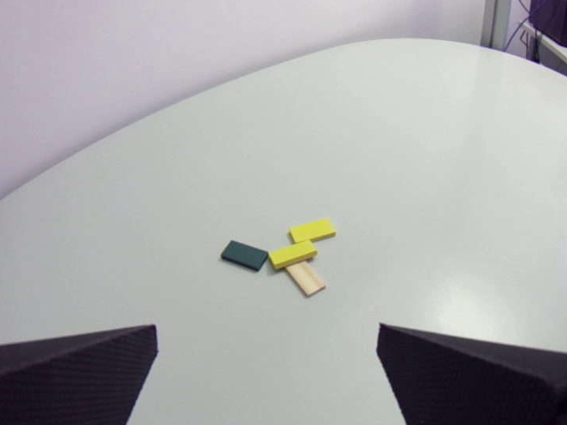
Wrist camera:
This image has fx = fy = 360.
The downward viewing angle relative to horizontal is 44°.
